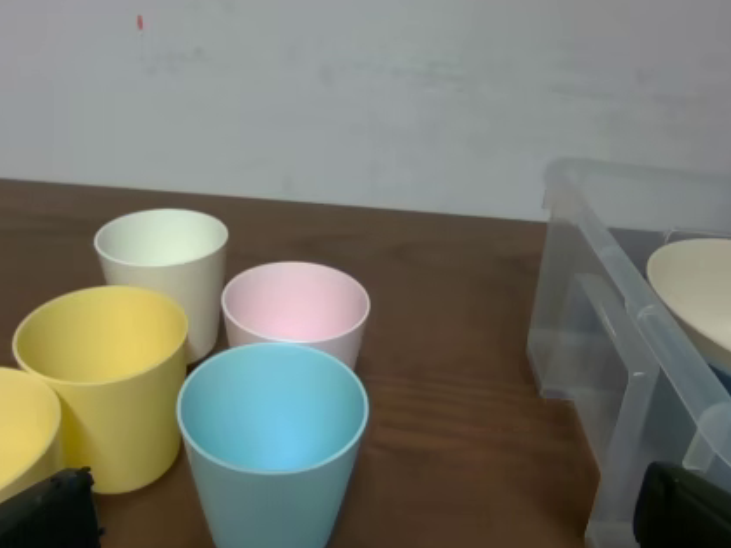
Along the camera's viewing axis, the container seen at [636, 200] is 372mm out.
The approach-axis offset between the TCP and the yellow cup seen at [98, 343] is 184mm.
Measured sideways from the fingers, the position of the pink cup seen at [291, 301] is 38mm to the left.
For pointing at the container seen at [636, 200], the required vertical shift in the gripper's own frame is down.
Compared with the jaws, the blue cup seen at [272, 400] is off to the left.
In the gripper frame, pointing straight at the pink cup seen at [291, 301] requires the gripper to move down.
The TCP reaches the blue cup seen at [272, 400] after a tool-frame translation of 40mm to the left, 93mm down and 152mm forward.
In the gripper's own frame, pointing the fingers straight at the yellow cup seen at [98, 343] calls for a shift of 135mm to the left and 81mm down.
